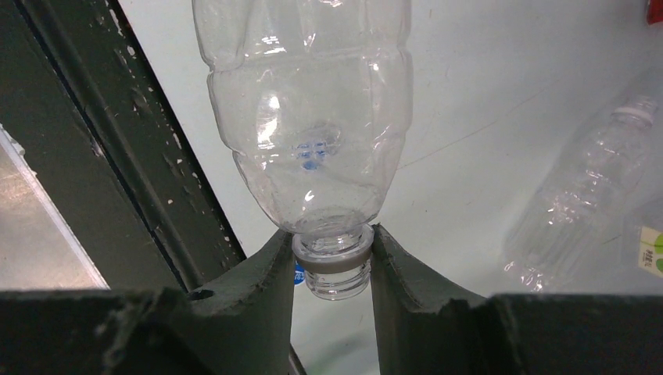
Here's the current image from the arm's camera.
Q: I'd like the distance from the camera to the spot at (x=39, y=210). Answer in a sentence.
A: The range from the camera to the spot at (x=39, y=210) is 28.7 cm.
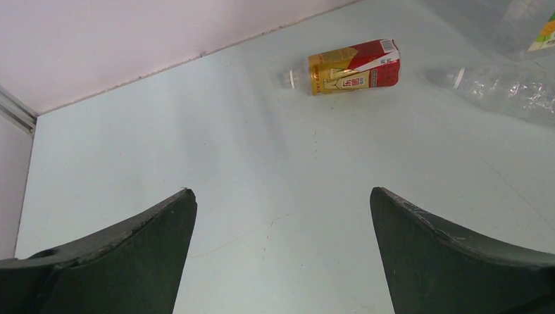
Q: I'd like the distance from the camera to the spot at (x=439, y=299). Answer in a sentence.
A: The range from the camera to the spot at (x=439, y=299) is 8.1 cm.
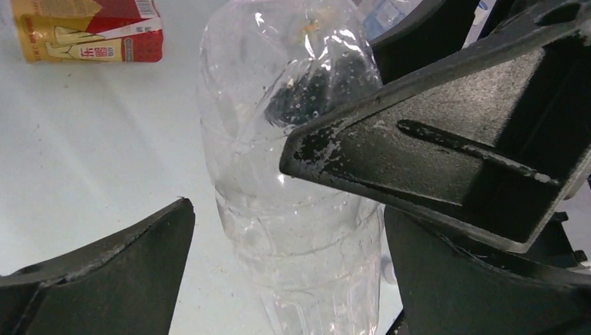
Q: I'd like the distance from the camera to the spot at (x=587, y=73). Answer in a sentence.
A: The range from the camera to the spot at (x=587, y=73) is 9.0 cm.
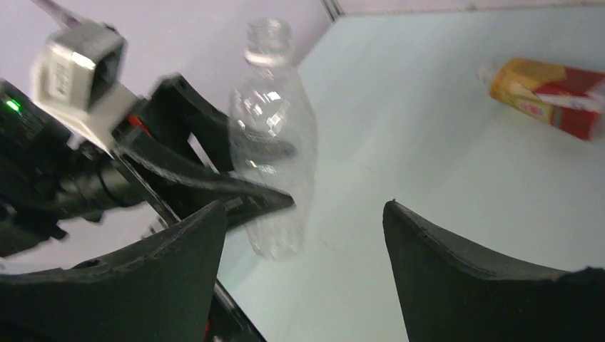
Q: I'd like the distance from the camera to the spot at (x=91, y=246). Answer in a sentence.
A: The range from the camera to the spot at (x=91, y=246) is 69.3 cm.
